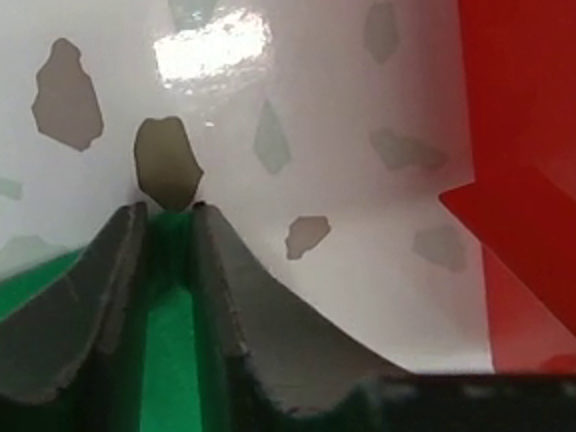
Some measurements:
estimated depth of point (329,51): 5.8 in
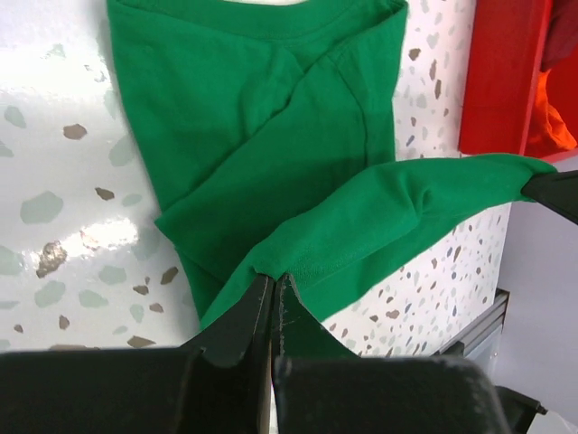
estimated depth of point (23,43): 6.3 in
